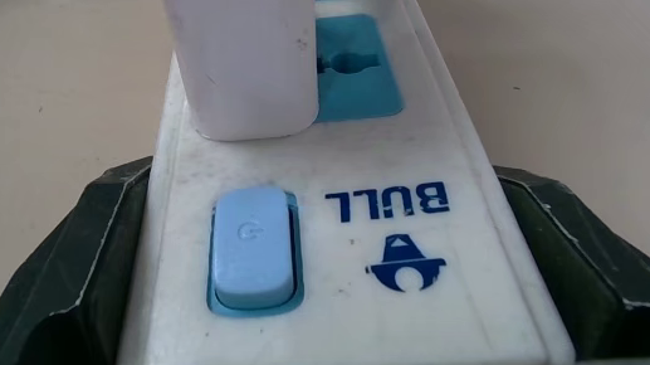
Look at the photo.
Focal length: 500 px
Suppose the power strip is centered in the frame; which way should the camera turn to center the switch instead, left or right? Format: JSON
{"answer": "left"}
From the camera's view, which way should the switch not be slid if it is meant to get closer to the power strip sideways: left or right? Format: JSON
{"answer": "left"}
